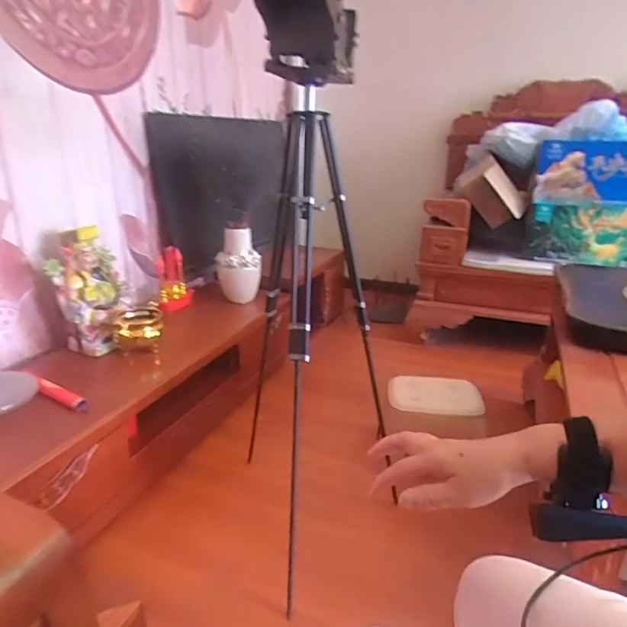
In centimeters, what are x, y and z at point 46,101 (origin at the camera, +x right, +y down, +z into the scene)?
(-81.3, -64.6, 143.3)

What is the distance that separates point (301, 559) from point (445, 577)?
0.325 meters

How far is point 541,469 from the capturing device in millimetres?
380

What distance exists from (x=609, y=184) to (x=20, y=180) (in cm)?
235.8

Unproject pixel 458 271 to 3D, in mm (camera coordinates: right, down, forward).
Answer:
(701, -202, 2284)

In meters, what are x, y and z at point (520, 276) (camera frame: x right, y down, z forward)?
(0.957, -0.171, 2.177)

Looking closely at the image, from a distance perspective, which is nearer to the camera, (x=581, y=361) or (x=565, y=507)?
(x=565, y=507)

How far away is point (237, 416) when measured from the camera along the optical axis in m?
1.622

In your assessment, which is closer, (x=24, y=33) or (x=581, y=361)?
(x=581, y=361)

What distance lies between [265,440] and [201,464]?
0.208 meters

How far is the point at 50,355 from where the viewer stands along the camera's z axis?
138.7 centimetres

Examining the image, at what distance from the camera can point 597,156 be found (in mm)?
2184

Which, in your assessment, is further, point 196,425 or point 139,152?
point 139,152

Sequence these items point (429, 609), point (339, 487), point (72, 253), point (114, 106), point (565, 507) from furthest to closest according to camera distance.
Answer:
point (114, 106) → point (72, 253) → point (339, 487) → point (429, 609) → point (565, 507)

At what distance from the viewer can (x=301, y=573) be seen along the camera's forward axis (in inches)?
42.12

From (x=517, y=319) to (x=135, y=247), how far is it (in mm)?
1732

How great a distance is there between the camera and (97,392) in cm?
136.8

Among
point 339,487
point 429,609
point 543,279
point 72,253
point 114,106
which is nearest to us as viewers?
point 429,609

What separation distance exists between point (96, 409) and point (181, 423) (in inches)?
11.13

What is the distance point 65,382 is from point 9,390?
0.173m

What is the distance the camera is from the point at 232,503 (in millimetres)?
1305

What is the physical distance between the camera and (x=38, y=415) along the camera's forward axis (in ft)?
3.863

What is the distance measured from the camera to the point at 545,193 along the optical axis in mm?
2173
